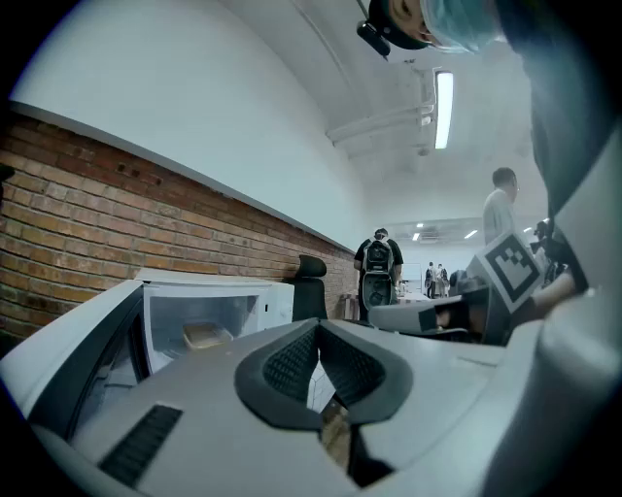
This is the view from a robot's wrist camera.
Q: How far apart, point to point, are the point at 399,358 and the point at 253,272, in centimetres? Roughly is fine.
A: 95
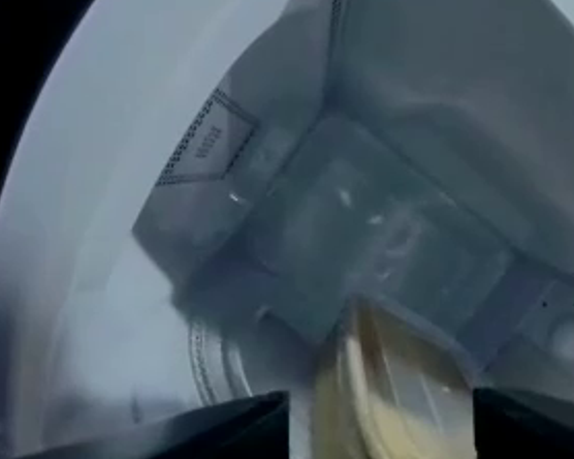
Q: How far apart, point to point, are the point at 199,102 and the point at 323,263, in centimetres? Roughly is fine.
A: 28
